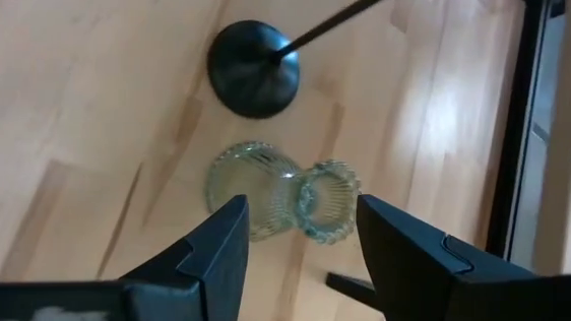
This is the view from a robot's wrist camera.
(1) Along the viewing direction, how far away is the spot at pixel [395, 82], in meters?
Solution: Depth: 0.303 meters.
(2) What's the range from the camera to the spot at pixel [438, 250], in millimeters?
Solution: Looks like 70 millimeters.
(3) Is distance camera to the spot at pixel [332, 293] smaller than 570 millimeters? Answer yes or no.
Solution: yes
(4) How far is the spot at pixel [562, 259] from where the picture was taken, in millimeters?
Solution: The camera is 145 millimeters from the spot at pixel [562, 259].
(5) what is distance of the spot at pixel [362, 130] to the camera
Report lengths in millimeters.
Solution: About 281 millimeters.
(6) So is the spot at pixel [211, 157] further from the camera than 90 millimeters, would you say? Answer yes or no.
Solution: yes
